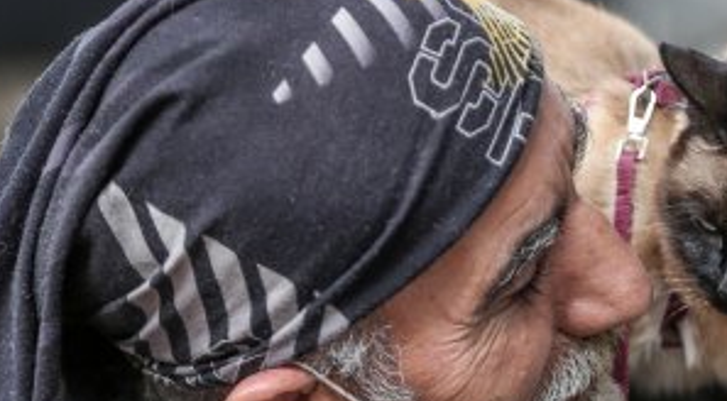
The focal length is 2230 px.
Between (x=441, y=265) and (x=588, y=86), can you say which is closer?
(x=441, y=265)

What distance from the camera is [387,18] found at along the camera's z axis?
197cm

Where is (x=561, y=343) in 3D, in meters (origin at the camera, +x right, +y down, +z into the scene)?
(0.19, 0.14, 2.14)

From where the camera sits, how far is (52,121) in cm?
200

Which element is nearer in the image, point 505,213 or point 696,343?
point 505,213

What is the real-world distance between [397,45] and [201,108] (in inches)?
7.1

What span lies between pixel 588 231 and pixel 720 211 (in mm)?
476

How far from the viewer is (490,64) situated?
2.01 metres

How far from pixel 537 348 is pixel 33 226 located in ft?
1.61

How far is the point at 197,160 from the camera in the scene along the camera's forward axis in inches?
76.9

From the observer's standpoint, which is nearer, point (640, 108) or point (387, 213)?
point (387, 213)

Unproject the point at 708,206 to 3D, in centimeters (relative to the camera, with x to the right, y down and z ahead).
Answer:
(40, 1, 256)

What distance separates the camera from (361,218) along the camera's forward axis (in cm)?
196

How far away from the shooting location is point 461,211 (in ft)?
6.56

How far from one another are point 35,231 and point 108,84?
147 millimetres

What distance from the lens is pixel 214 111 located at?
195 centimetres

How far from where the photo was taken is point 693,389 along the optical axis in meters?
2.45

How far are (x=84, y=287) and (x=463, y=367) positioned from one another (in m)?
0.36

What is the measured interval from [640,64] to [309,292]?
0.73 m

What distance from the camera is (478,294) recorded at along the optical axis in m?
2.07

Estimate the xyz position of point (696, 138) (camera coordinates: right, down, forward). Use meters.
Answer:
(0.39, -0.07, 2.57)
